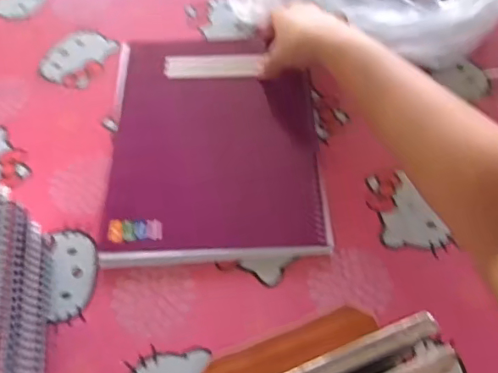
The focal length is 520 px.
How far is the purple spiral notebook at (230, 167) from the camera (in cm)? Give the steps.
Edges: (100, 223), (330, 221)
Real size ≈ 22.8 cm
Size in pixels = √((330 - 100)² + (223 - 221)²) = 230 px
Distance from the camera = focal length × real size / size in pixels = 520 × 22.8 / 230 = 51.5 cm
